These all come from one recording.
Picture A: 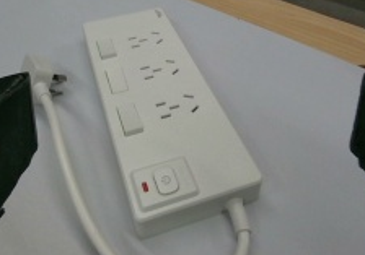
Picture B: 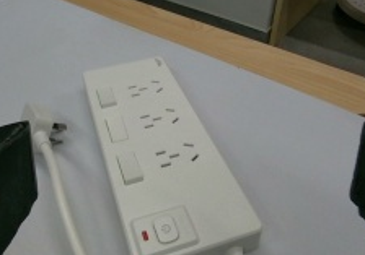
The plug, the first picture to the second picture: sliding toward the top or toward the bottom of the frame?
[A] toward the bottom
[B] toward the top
A

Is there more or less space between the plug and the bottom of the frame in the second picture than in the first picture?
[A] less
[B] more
A

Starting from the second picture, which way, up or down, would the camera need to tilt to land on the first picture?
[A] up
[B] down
B

